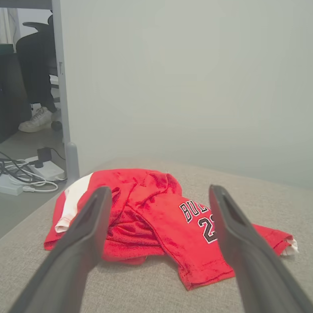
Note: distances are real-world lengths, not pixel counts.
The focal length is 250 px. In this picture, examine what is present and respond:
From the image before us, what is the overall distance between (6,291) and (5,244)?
0.255ft

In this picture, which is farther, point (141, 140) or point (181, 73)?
point (141, 140)

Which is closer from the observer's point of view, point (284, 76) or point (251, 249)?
point (251, 249)

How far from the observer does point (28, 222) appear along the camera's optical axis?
33.8cm

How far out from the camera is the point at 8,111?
1.518 meters

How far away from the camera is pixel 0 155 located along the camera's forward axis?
133.5cm

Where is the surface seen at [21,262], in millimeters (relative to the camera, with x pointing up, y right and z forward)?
(-117, -147, 272)

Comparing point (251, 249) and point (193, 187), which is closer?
point (251, 249)

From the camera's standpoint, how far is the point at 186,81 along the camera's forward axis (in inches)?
27.81

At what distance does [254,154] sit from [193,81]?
0.916 feet

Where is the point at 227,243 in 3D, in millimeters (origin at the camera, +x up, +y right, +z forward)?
(-29, 23, 81)

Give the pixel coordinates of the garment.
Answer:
[160,225]

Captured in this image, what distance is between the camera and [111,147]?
86.7cm

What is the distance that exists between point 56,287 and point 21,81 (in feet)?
6.016

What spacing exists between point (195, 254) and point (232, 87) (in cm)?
53.2

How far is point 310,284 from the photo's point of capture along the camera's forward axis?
24.1 cm

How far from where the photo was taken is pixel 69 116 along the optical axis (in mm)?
866

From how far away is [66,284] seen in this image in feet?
0.211
